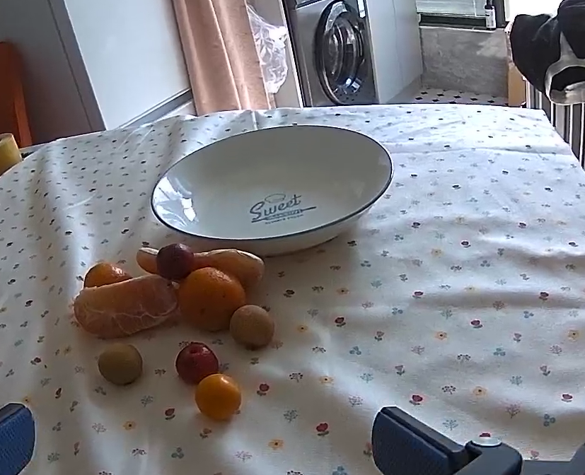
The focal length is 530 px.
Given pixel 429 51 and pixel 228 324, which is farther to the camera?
pixel 429 51

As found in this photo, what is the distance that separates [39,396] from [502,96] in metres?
2.876

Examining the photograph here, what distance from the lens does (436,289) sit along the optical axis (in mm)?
349

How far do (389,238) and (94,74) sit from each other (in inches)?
38.86

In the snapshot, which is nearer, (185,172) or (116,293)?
(116,293)

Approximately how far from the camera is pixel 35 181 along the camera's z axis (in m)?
0.621

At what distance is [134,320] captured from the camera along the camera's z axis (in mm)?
341

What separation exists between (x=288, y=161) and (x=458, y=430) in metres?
0.322

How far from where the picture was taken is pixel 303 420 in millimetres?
275

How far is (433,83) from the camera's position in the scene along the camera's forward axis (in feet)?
9.541

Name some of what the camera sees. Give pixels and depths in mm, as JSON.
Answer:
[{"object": "greenish-brown fruit", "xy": [119, 363], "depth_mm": 307}, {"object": "white blue-rimmed bowl", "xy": [221, 184], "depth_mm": 500}, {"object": "peeled mandarin", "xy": [126, 306], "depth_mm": 339}, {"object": "small red fruit", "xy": [197, 362], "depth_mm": 302}, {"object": "dark red plum", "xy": [175, 260], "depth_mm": 337}, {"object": "kumquat", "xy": [218, 396], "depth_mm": 276}]

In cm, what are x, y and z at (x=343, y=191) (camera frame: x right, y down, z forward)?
(4.5, -4.0, 46.2)

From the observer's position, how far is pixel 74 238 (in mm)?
459

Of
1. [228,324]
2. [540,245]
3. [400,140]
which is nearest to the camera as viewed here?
[228,324]

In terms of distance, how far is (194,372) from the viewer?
0.302 metres

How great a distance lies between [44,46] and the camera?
3.703 feet

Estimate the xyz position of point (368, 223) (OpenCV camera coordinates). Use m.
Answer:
(0.063, -0.012, 0.431)

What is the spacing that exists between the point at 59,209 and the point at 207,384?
322 millimetres
